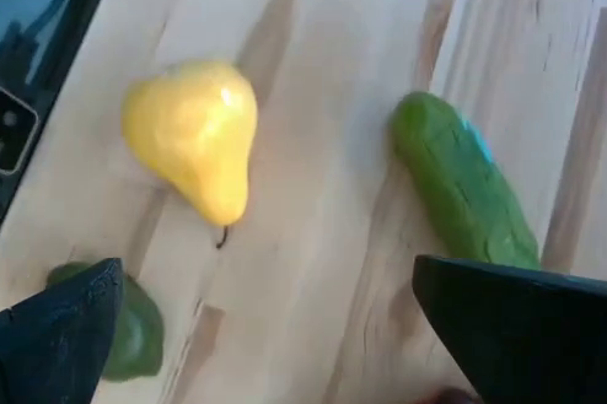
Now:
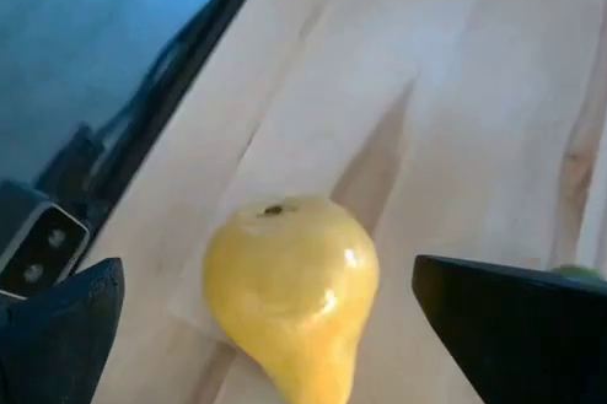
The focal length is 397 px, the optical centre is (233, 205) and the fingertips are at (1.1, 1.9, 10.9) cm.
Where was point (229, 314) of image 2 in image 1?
[147, 152]
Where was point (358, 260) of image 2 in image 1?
[236, 97]
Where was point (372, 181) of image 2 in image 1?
[269, 53]
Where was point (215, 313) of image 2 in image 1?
[138, 154]
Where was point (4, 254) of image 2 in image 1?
out of view
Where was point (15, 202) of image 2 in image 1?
out of view
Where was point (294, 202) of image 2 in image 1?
[188, 64]
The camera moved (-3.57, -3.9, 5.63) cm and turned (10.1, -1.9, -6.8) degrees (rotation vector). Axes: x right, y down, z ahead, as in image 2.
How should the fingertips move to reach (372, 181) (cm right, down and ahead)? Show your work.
In image 1: (269, 53)
Lens distortion: small
Corrected for the turn = (269, 53) rotated by (-10.1, 1.9, 6.8) degrees = (293, 134)
Shift in x = 293 - 372 = -79 px
Pixels from centre = 293 - 233 = 60 px
Depth = (focal length · move right - pixels from centre · move ahead) / shift = (397 · (-3.57) - 60 · 5.63) / (-79) = (-1417.29 - 337.8) / (-79) = -1755.09 / (-79) = 22.2 cm
Right of the camera = (x - centre x) · depth / focal length = (372 - 233) · 22.2 / 397 = 7.8 cm
Down from the camera = (y - centre y) · depth / focal length = (181 - 205) · 22.2 / 397 = -1.3 cm
Offset = (right, down, depth) - fingertips = (7.8, -1.3, 22.2) - (1.1, 1.9, 10.9) = (6.7, -3.2, 11.3) cm
If I closed now, would that point be between the fingertips? no
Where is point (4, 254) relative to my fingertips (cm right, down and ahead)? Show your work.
In image 1: out of view, so can't triangulate
Estimated depth ≈ 16.0 cm
Right of the camera = (x - centre x) · depth / focal length = (4 - 233) · 16.0 / 397 = -9.2 cm
Down from the camera = (y - centre y) · depth / focal length = (254 - 205) · 16.0 / 397 = 2.0 cm
Offset = (right, down, depth) - fingertips = (-9.2, 2.0, 16.0) - (1.1, 1.9, 10.9) = (-10.3, 0.1, 5.1) cm
If I closed now, would that point be between the fingertips? no
